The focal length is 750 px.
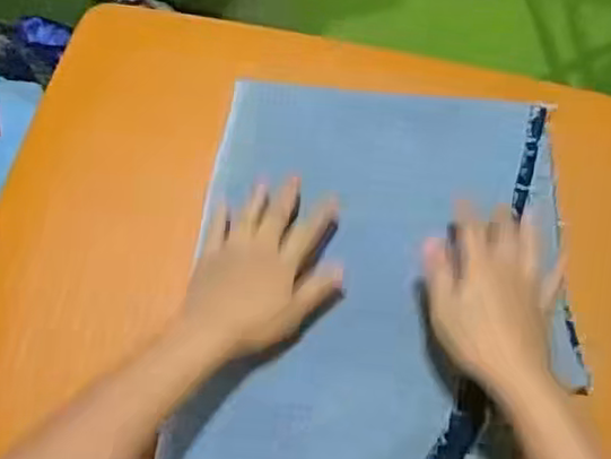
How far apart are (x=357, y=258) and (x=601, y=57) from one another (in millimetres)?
746

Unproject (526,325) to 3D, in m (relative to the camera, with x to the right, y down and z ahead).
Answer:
(0.141, 0.061, 0.478)

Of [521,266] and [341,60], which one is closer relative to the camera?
[521,266]

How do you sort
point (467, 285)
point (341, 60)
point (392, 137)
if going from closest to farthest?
point (467, 285) → point (392, 137) → point (341, 60)

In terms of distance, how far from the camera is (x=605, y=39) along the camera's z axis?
3.682ft

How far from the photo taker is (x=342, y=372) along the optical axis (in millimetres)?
551

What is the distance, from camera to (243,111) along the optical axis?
0.648 metres

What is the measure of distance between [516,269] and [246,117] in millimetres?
264

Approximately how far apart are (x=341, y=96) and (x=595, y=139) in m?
0.309

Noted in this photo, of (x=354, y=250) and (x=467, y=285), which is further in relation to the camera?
(x=354, y=250)

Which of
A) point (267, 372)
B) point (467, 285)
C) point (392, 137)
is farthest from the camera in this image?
point (392, 137)

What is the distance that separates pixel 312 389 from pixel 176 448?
0.107 meters

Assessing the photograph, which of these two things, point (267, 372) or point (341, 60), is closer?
point (267, 372)

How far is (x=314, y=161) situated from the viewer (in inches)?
24.73

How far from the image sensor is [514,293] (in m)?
0.495

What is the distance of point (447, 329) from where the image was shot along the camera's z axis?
1.568 ft

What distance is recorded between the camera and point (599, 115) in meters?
0.807

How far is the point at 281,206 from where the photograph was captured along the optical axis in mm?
552

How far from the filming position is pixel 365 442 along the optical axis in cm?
54.6

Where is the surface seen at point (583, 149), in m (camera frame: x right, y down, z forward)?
(0.294, -0.083, 0.813)

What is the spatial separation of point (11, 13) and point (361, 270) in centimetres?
92.3

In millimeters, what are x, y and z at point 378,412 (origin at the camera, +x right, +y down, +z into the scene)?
(55, 136, 549)

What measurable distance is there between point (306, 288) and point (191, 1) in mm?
871
